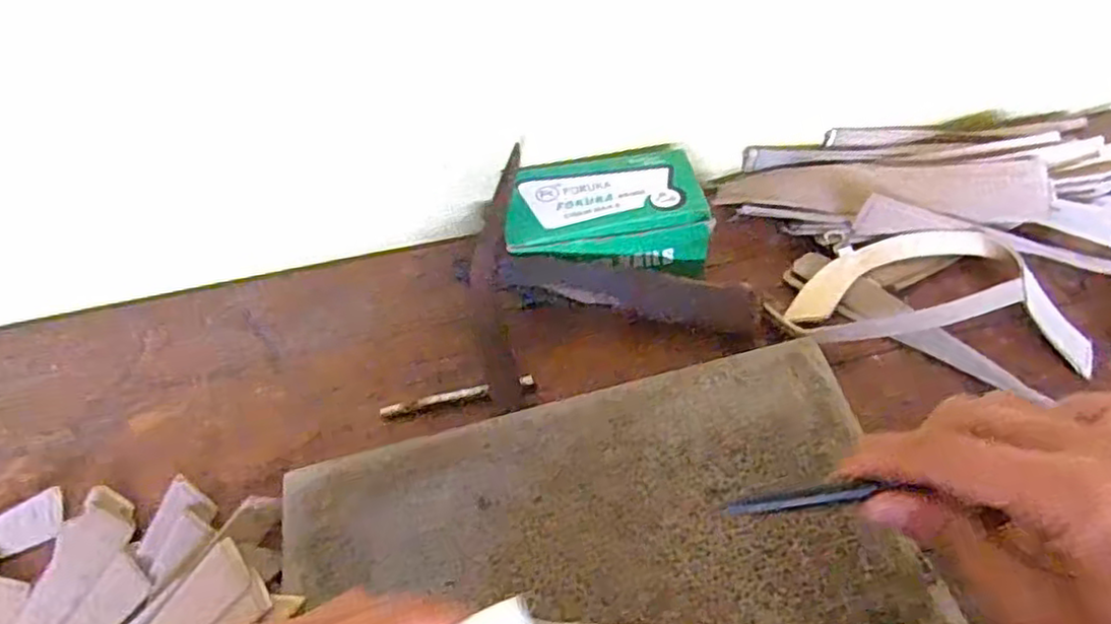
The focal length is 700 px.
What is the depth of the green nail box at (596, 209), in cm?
43.5
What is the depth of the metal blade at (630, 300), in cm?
40.7
